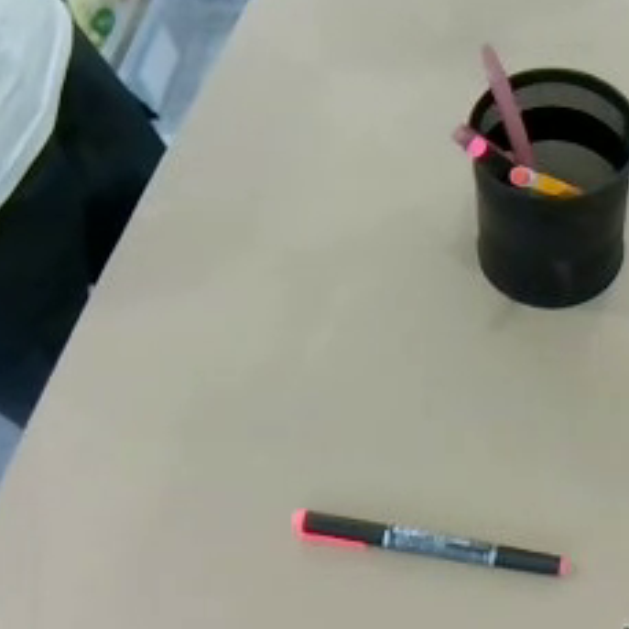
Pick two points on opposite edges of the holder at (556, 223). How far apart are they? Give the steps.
Actual size ~ 12.6 cm
Edges: (536, 306), (567, 69)
Size in the image = sqrt((567 - 536)**2 + (306 - 69)**2) = 239 px
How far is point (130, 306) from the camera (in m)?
0.58
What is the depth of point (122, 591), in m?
0.50
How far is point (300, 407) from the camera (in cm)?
52.9
